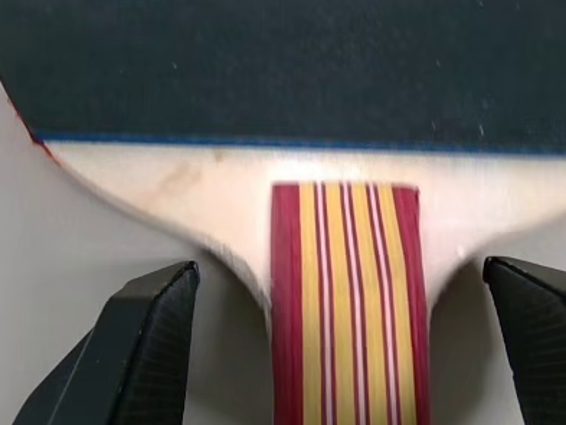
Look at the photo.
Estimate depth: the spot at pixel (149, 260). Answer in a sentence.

From the lens, the spot at pixel (149, 260) is about 11.4 cm away.

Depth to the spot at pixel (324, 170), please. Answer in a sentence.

The depth of the spot at pixel (324, 170) is 10.6 cm.

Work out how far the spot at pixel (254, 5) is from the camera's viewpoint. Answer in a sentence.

The spot at pixel (254, 5) appears at a camera distance of 11.7 cm.

